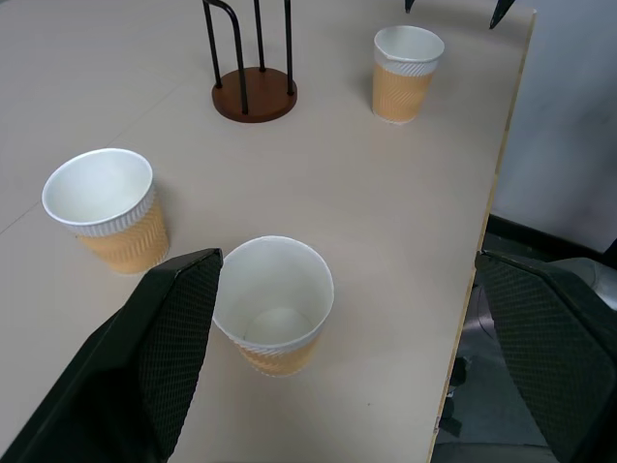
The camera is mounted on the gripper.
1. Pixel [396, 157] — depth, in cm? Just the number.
41.2
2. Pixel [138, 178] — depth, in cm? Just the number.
29.9
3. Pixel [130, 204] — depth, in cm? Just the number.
31.4
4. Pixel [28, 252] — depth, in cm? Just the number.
33.6
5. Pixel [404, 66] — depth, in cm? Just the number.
38.5
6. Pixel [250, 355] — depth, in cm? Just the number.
23.6
